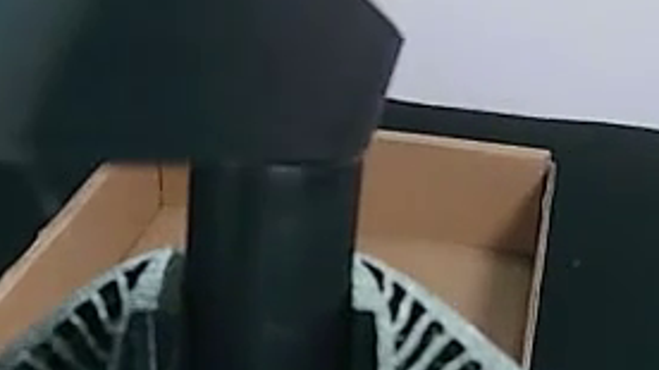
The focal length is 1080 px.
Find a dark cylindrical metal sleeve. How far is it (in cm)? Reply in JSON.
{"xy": [271, 227], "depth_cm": 11.4}
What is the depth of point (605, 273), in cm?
40.1
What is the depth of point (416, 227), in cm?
40.2
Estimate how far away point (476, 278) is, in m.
0.39
